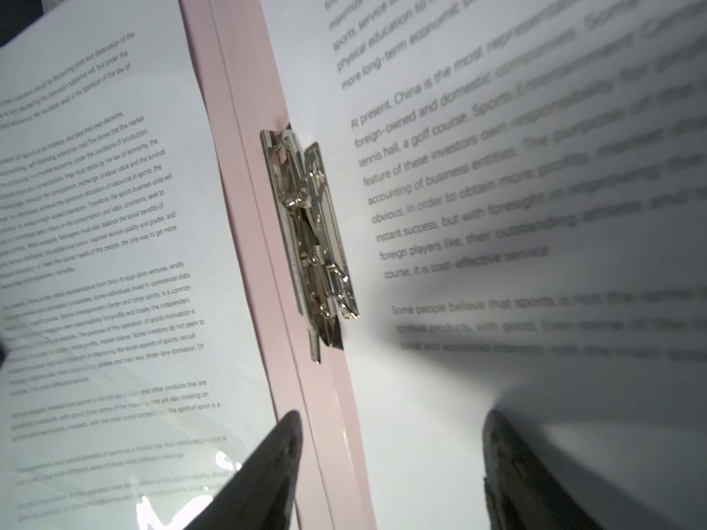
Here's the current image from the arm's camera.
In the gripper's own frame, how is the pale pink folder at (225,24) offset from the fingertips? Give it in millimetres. 77 millimeters to the left; 116 millimeters up; 108 millimeters forward
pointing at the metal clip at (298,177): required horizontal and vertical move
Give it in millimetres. 40 millimeters to the left; 58 millimeters up
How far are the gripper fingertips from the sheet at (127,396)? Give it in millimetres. 178 millimeters
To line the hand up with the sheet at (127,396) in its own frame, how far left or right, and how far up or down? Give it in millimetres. 156 millimeters to the left; 59 millimeters down
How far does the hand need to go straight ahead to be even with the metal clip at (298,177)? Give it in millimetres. 70 millimeters
